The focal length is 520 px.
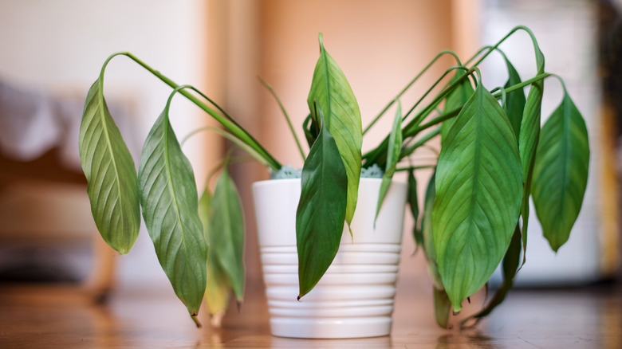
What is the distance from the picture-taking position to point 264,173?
10.3 feet

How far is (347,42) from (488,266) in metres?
2.98

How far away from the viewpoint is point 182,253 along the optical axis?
0.54 m

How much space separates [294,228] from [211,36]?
1.98 m

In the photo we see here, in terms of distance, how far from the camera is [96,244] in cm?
163

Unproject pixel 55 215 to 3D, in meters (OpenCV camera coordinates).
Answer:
(-1.17, 0.19, 2.40)

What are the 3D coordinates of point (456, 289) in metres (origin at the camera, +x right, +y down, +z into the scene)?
(0.14, 0.11, 0.51)

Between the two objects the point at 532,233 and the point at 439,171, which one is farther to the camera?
the point at 532,233

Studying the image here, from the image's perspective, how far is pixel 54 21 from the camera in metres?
2.44

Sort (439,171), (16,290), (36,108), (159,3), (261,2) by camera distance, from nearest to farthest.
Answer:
(439,171)
(36,108)
(16,290)
(159,3)
(261,2)

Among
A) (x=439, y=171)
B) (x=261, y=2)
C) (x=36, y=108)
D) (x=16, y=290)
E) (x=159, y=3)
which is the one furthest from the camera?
(x=261, y=2)

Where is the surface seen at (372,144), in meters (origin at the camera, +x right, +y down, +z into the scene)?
(0.38, -0.19, 3.25)

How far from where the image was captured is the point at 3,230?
7.80ft

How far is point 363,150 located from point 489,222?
2935mm

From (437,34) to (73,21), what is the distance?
2108 mm

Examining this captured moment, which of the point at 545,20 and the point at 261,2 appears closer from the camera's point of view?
the point at 545,20

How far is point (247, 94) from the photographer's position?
9.76 feet

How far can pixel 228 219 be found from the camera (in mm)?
755

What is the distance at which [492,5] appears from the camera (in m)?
2.22

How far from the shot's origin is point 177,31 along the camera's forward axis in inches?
94.3

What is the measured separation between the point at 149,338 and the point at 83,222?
1900 millimetres

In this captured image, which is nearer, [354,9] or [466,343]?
[466,343]

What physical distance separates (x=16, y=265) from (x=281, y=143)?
1.61 metres
